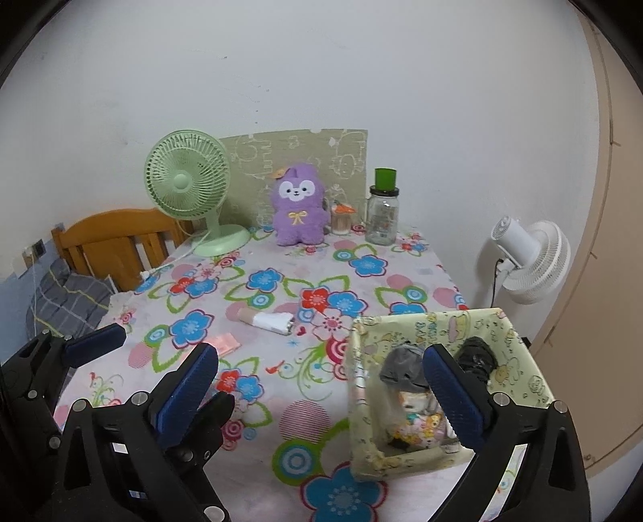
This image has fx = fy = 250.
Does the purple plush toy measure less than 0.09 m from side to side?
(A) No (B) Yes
A
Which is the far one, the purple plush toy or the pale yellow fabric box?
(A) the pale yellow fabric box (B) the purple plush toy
B
